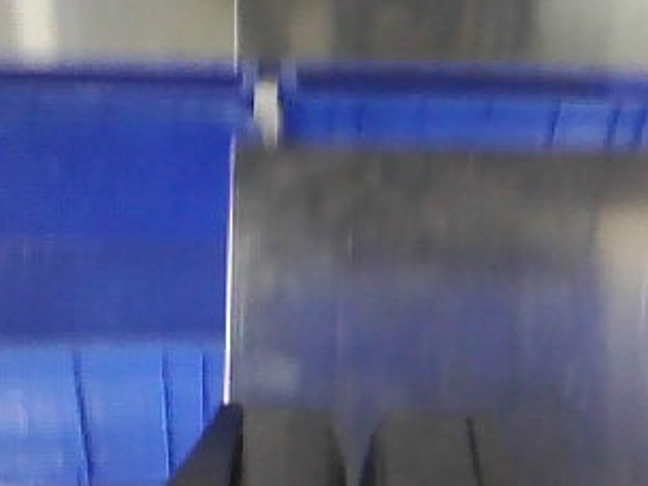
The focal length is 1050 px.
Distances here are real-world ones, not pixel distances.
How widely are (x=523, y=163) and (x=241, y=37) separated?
0.156 meters

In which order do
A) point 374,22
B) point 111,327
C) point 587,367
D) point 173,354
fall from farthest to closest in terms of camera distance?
point 111,327, point 173,354, point 374,22, point 587,367

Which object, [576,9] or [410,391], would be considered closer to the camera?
[410,391]

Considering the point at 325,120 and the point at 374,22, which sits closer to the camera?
the point at 374,22

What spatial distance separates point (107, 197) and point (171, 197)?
6.4 centimetres

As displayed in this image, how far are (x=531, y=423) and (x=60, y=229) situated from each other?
76.5 centimetres

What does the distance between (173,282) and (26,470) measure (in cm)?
26.7

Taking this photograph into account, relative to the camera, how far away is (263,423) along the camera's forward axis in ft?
0.374

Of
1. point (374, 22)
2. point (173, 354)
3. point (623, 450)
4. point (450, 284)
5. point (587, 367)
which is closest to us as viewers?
point (623, 450)

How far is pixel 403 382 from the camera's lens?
0.418 m

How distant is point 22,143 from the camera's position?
1014 mm

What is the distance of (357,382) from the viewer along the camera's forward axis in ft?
1.367

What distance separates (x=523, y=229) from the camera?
0.498 m

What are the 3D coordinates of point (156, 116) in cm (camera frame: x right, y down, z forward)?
(-15.9, -12.1, 100.4)

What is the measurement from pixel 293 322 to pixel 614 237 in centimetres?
16.3

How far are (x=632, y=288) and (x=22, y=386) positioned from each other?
0.475m

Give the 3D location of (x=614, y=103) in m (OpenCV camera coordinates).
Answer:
(0.290, -0.139, 1.051)

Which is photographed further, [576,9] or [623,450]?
[576,9]

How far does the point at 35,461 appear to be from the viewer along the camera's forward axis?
32.61 inches

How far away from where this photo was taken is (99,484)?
0.853 metres

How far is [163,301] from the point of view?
102.5 cm

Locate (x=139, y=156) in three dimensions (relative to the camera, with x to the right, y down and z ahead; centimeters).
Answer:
(-18.0, -8.5, 103.0)

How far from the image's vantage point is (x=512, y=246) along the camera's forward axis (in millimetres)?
488
